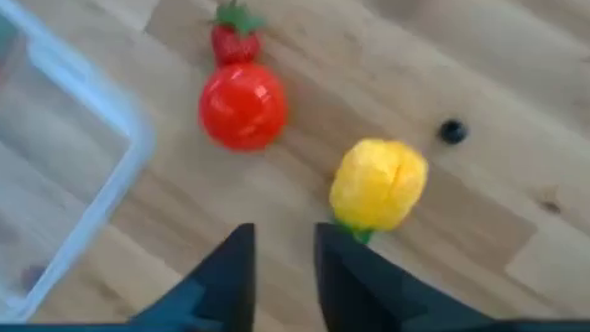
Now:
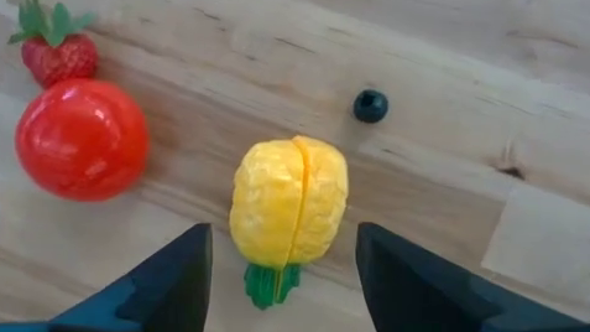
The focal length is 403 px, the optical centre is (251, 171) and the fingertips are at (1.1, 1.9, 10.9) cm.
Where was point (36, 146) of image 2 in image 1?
[212, 105]
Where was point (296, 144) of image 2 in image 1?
[395, 146]
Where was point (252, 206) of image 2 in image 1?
[355, 182]
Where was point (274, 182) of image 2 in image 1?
[375, 169]
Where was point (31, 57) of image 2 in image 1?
[219, 41]
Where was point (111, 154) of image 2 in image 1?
[259, 123]
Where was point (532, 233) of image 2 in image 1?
[551, 255]
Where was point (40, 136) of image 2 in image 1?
[216, 99]
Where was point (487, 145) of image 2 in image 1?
[535, 182]
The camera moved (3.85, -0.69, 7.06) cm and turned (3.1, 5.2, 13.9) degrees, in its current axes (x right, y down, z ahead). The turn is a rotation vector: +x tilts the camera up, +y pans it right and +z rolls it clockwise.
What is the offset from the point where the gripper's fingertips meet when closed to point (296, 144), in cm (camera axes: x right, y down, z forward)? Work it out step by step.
In image 1: (395, 146)
Lens distortion: small
With the camera's turn undone = (395, 146) rotated by (-3.1, -5.2, -13.9) degrees = (348, 140)
Shift in x = 348 − 296 = 52 px
Pixels from centre = 348 − 251 = 97 px
Depth = (focal length × move right − pixels from centre × move ahead) ÷ shift = (403 × 3.85 − 97 × 7.06) ÷ 52 = (1551.55 − 684.82) ÷ 52 = 866.73 ÷ 52 = 16.7 cm
Right of the camera = (x − centre x) × depth ÷ focal length = (296 − 251) × 16.7 ÷ 403 = 1.9 cm
Down from the camera = (y − centre y) × depth ÷ focal length = (144 − 171) × 16.7 ÷ 403 = -1.1 cm
From the fingertips = (right, down, depth) − fingertips = (1.9, -1.1, 16.7) − (1.1, 1.9, 10.9) = (0.8, -3.0, 5.8) cm
If I closed now, would that point be between the fingertips? no
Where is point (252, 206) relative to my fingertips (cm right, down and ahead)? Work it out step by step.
In image 1: (355, 182)
Lens distortion: small
With the camera's turn undone = (355, 182) rotated by (-3.1, -5.2, -13.9) degrees = (319, 183)
Shift in x = 319 − 252 = 67 px
Pixels from centre = 319 − 251 = 68 px
Depth = (focal length × move right − pixels from centre × move ahead) ÷ shift = (403 × 3.85 − 68 × 7.06) ÷ 67 = (1551.55 − 480.08) ÷ 67 = 1071.47 ÷ 67 = 16.0 cm
Right of the camera = (x − centre x) × depth ÷ focal length = (252 − 251) × 16.0 ÷ 403 = 0.0 cm
Down from the camera = (y − centre y) × depth ÷ focal length = (206 − 171) × 16.0 ÷ 403 = 1.4 cm
From the fingertips = (right, down, depth) − fingertips = (0.0, 1.4, 16.0) − (1.1, 1.9, 10.9) = (-1.1, -0.5, 5.1) cm
If I closed now, would that point be between the fingertips? no
